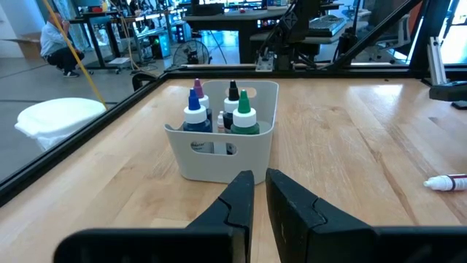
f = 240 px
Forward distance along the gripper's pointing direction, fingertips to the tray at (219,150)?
18.9 centimeters

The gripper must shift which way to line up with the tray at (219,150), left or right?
left

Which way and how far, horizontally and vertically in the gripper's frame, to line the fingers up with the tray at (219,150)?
left 3.2 centimeters and down 7.1 centimeters

